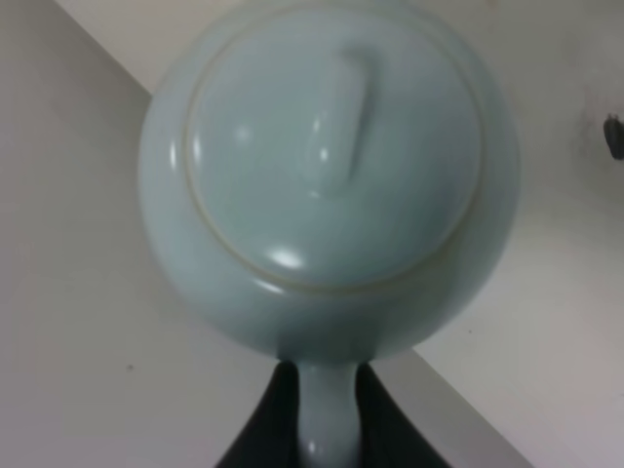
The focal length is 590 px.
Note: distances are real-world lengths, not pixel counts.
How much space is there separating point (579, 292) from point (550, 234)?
34mm

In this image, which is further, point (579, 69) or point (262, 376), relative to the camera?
point (262, 376)

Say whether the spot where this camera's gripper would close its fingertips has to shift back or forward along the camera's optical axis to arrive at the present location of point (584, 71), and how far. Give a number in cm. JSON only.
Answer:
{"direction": "forward", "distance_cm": 8.6}

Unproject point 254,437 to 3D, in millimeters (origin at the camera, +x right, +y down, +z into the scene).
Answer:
(-9, 30, 89)

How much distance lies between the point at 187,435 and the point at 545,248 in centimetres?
21.8

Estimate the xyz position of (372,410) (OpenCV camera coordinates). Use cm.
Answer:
(0.9, 2.9, 9.9)

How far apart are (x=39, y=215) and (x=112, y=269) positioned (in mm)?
53

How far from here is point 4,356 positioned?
1.065 feet

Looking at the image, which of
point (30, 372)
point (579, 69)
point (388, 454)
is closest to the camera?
point (388, 454)

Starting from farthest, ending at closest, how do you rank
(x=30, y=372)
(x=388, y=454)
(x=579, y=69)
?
(x=30, y=372)
(x=579, y=69)
(x=388, y=454)

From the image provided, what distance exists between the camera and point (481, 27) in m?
0.227

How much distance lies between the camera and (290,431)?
0.092 meters

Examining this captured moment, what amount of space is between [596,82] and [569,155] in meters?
0.035

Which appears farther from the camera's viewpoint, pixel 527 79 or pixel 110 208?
pixel 110 208

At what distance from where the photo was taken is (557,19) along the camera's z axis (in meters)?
0.205

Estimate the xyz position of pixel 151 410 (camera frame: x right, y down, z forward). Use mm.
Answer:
(-93, 99, 337)

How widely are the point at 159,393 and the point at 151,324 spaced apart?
0.133ft

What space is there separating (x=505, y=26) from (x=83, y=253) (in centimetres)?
26.3

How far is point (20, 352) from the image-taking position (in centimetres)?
32.8

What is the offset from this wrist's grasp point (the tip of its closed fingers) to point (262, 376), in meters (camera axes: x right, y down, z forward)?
(-0.037, 0.057, 0.240)

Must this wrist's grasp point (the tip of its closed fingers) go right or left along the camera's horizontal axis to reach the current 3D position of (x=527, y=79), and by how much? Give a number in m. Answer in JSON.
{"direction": "right", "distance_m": 0.077}

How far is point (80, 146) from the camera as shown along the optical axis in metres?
0.374

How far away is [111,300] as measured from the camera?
0.350 metres

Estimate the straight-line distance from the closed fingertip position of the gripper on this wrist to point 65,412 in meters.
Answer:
0.252

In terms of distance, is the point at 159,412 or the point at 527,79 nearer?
the point at 527,79

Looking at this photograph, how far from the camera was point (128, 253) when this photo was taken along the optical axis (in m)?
0.363

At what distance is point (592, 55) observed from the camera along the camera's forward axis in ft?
0.669
